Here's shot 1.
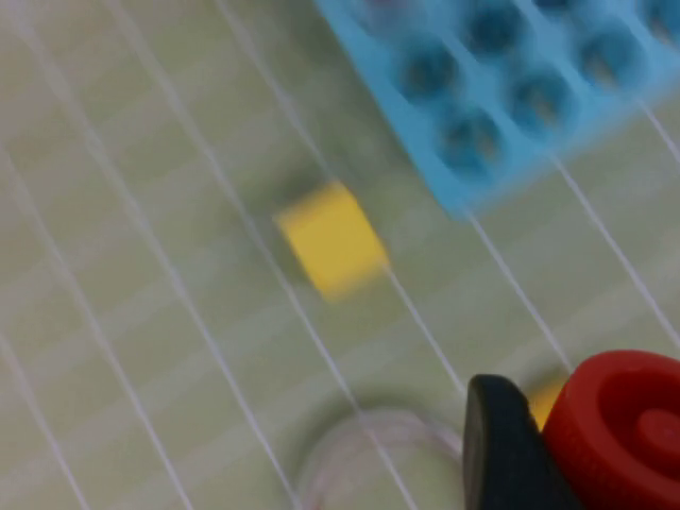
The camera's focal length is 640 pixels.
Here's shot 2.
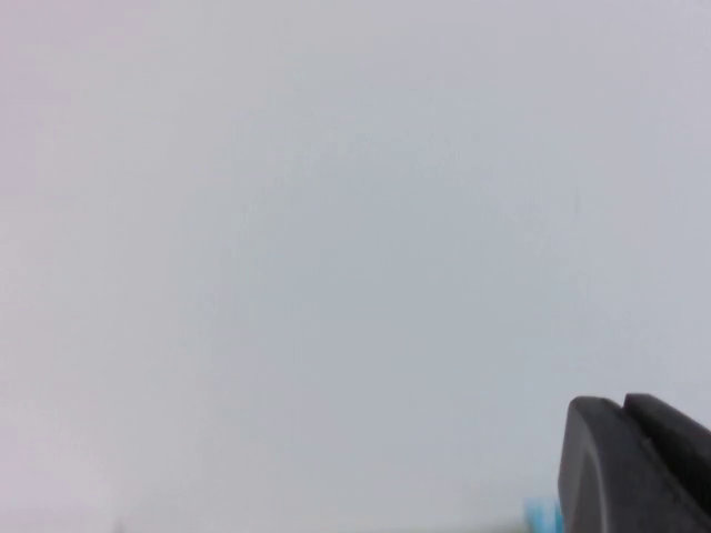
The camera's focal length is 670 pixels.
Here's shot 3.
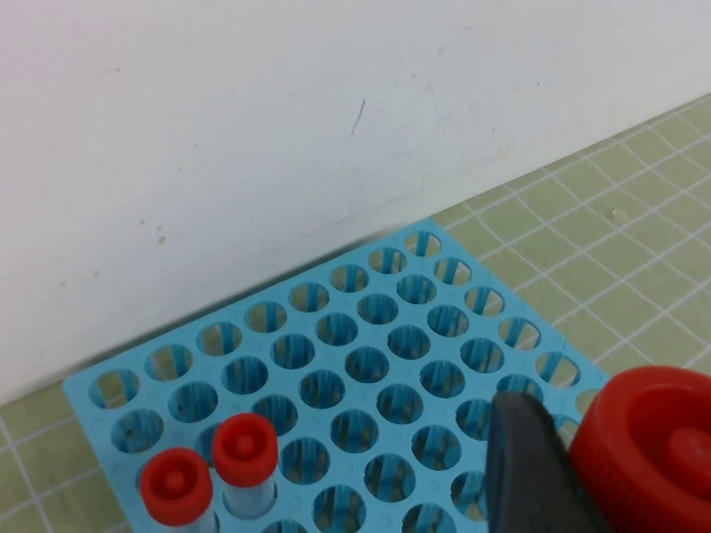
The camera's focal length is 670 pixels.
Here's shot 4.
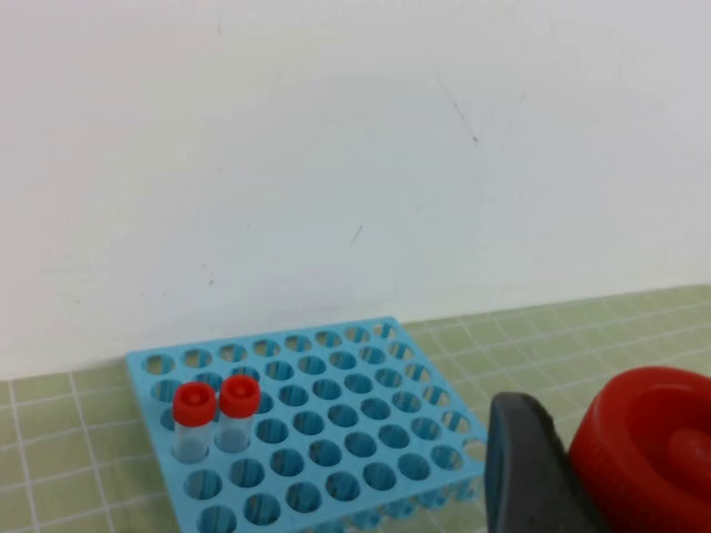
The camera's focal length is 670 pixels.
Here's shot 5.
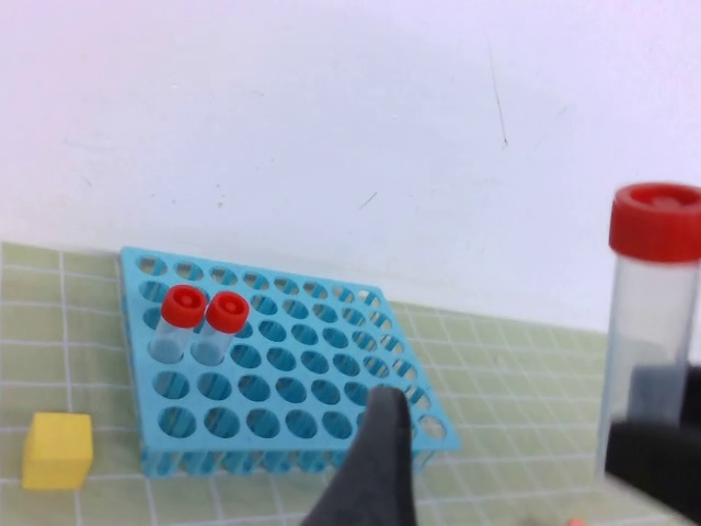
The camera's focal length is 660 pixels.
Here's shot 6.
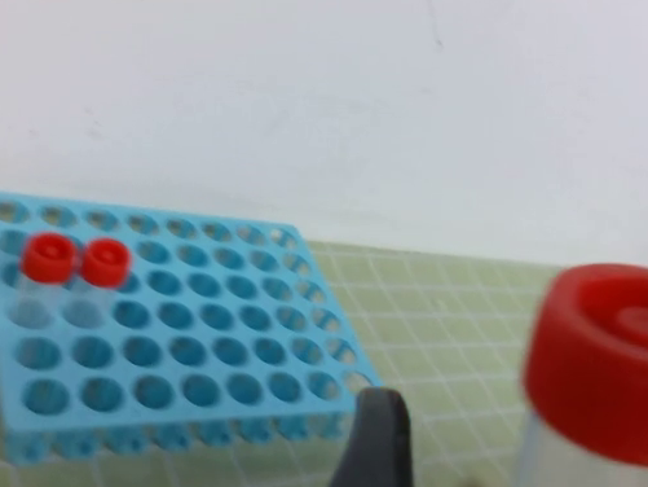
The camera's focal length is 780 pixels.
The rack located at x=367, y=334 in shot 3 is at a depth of 0.430 m.
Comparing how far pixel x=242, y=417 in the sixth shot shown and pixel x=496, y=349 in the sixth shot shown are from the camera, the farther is pixel x=496, y=349 in the sixth shot shown.
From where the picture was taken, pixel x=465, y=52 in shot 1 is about 0.280 m away.
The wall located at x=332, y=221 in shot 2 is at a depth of 0.641 m.
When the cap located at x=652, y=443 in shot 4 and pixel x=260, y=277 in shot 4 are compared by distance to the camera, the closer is the cap located at x=652, y=443 in shot 4.
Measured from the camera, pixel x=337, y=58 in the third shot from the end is 0.549 m away.
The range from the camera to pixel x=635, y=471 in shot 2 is 0.086 m.
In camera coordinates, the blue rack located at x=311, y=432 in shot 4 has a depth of 0.571 m.
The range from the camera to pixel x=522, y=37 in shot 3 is 0.495 m.
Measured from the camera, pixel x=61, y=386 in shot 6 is 0.464 m away.
